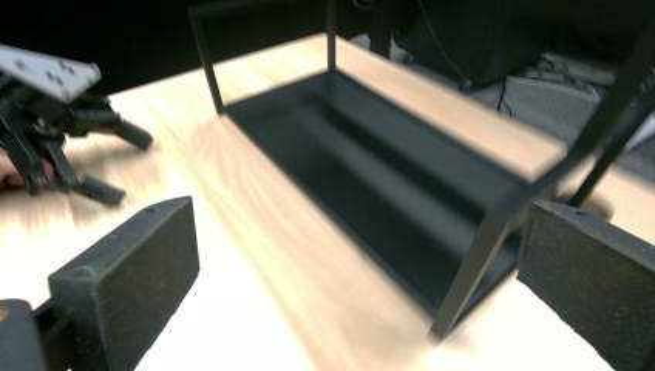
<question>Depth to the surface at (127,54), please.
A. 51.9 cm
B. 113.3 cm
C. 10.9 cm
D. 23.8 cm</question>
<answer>B</answer>
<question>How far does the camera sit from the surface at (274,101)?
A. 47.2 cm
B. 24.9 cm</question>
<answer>A</answer>
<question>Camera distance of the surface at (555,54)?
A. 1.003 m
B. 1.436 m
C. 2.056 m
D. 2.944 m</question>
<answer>C</answer>
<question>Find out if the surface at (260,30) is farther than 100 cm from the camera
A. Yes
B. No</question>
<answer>B</answer>
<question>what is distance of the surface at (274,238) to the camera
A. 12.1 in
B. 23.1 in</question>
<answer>A</answer>
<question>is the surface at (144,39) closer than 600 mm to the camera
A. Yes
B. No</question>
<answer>B</answer>
